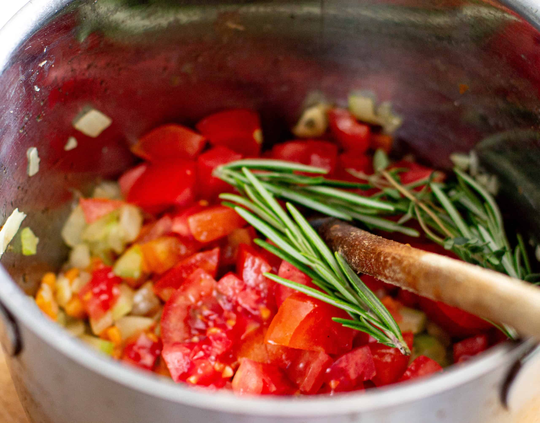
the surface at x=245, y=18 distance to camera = 31cm
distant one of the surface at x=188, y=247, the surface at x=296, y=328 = The surface at x=188, y=247
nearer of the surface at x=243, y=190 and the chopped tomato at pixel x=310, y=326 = The chopped tomato at pixel x=310, y=326
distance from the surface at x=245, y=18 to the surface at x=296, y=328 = 13cm
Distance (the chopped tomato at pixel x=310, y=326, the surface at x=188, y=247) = 8cm
